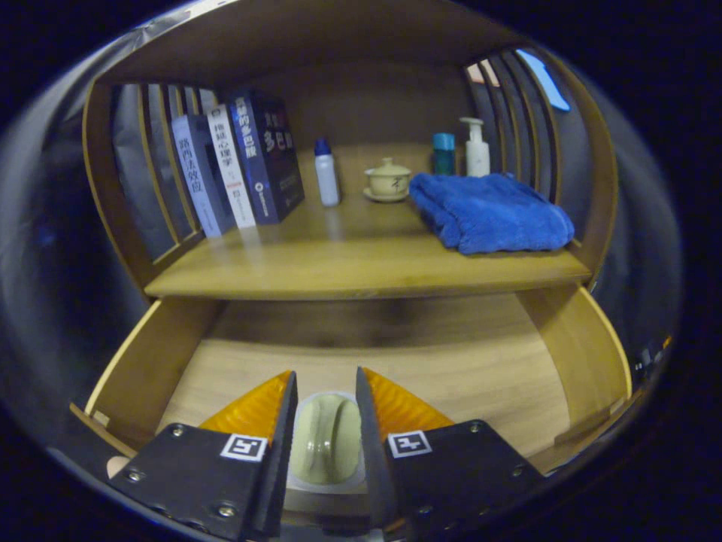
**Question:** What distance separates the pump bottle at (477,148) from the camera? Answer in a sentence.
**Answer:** It's 34.9 cm away.

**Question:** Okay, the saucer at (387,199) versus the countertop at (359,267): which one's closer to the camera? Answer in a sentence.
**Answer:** The countertop is closer.

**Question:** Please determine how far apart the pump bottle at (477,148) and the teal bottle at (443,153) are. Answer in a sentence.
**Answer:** It comes to 6.9 cm.

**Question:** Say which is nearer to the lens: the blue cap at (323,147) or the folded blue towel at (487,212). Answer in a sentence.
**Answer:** That would be the folded blue towel.

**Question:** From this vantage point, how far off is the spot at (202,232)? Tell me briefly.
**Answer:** 34.7 cm from the camera.

